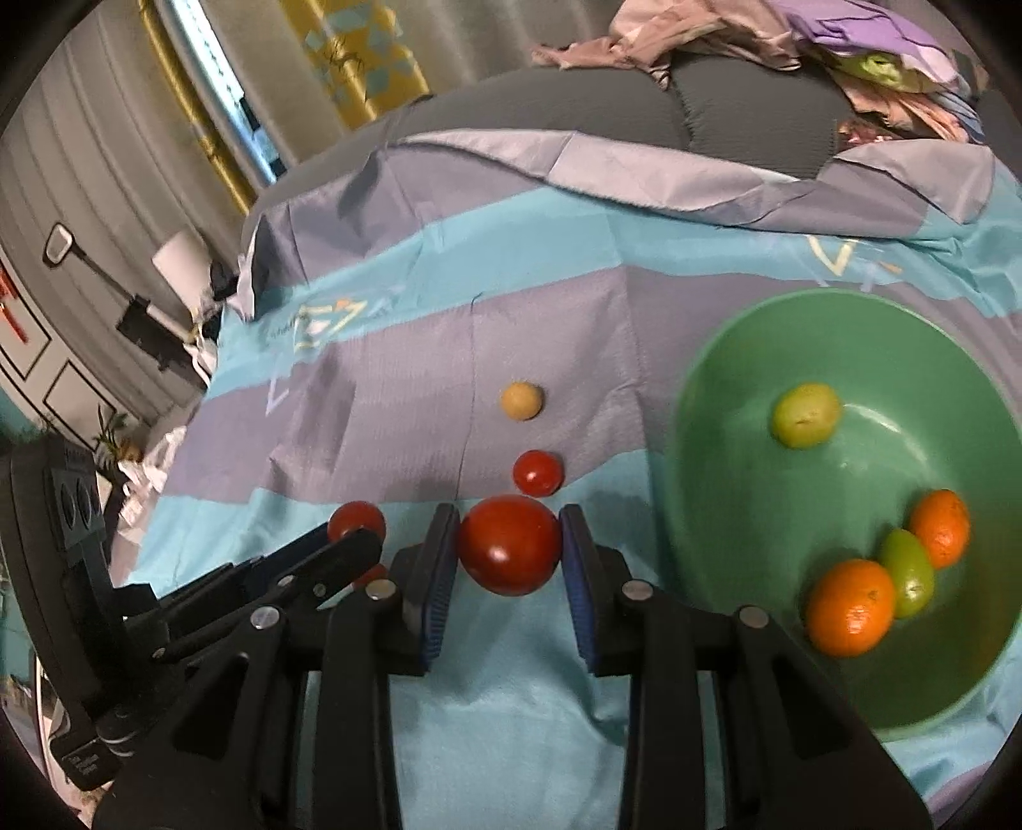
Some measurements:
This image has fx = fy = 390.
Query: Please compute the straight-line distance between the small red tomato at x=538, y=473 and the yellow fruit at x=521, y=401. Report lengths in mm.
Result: The segment joining the small red tomato at x=538, y=473 and the yellow fruit at x=521, y=401 has a length of 57 mm.
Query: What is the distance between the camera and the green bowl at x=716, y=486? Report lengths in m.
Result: In camera coordinates, the green bowl at x=716, y=486 has a depth of 0.180 m.
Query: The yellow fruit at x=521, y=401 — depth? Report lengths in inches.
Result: The estimated depth of the yellow fruit at x=521, y=401 from the camera is 9.8 in.
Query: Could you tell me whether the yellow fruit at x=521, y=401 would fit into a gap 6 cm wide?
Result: yep
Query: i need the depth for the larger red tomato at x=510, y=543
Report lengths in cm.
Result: The estimated depth of the larger red tomato at x=510, y=543 from the camera is 10.2 cm.
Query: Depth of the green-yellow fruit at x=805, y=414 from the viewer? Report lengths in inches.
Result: The green-yellow fruit at x=805, y=414 sits 6.5 in from the camera.
